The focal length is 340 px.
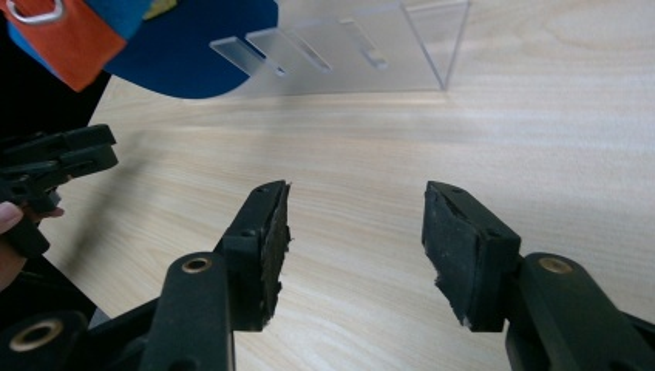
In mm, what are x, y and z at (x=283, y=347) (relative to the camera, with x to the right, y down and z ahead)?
(-25, 95, 196)

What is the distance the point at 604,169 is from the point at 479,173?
4.9 cm

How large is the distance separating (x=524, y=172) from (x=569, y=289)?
0.111m

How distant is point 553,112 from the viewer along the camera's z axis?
158 mm

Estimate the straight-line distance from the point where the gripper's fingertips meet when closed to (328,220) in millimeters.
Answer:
98

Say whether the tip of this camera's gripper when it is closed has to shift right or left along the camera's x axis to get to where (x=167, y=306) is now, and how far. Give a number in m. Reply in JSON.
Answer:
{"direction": "left", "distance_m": 0.036}

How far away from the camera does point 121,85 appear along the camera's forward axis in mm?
491

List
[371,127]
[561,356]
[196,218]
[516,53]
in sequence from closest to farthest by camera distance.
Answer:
1. [561,356]
2. [516,53]
3. [371,127]
4. [196,218]

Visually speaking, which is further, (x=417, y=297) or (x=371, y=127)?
(x=371, y=127)

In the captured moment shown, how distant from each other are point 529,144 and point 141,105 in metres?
0.433

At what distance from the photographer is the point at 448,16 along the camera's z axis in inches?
8.14

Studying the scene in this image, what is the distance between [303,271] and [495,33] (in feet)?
0.581

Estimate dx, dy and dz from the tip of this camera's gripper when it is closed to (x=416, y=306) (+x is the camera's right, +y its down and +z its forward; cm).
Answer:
(3.5, 5.3, 5.1)

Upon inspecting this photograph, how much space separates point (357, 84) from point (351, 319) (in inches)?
5.65

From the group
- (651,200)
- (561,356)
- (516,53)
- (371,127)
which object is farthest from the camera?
(371,127)

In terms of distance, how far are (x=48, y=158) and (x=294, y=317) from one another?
0.310 metres

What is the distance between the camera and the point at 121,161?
40.4 cm

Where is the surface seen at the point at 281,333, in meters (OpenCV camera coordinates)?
(-0.027, 0.088, 0.200)

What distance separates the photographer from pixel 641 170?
13.4cm

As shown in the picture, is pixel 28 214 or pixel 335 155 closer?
pixel 335 155

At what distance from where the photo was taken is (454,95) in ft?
0.620

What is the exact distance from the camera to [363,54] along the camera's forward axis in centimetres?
18.5

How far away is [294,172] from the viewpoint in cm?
23.8

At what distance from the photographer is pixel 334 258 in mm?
197

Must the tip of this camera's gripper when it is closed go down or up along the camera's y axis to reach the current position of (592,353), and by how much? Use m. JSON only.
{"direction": "down", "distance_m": 0.017}

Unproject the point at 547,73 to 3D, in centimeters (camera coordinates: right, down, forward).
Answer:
(10.9, -5.5, 16.5)

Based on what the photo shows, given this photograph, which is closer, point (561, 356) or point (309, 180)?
point (561, 356)
